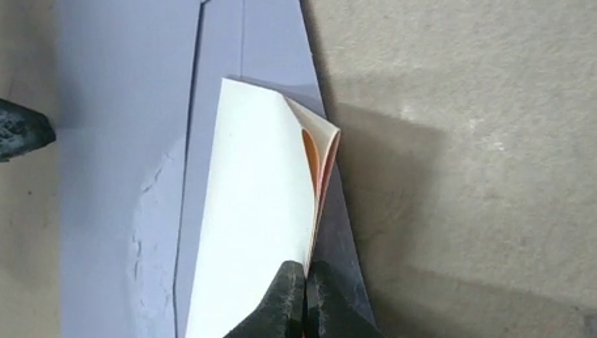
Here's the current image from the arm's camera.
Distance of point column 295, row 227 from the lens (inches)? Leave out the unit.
6.2

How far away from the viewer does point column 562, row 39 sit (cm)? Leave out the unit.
11.7

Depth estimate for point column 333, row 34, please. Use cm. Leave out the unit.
15.4

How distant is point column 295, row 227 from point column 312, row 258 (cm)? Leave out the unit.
1.0

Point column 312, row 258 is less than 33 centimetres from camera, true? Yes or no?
Yes

